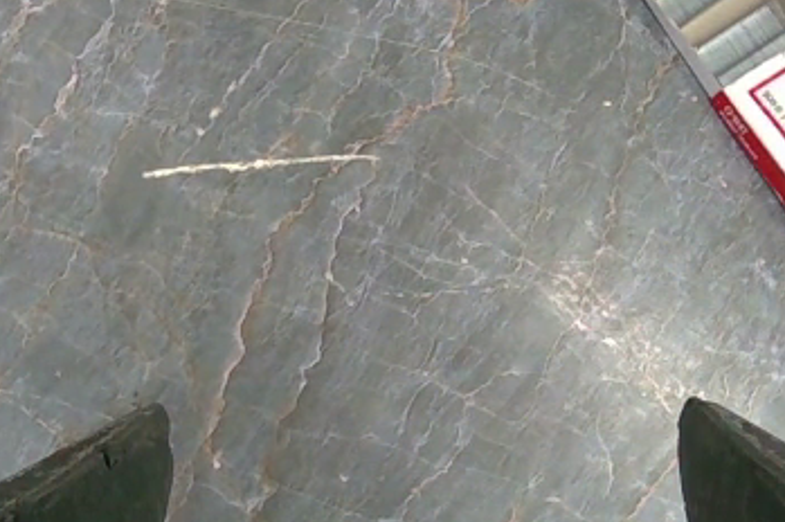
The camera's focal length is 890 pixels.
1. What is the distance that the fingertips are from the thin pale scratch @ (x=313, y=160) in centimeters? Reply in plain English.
Straight-line range from the fingertips to the thin pale scratch @ (x=313, y=160): 14.0 centimeters.
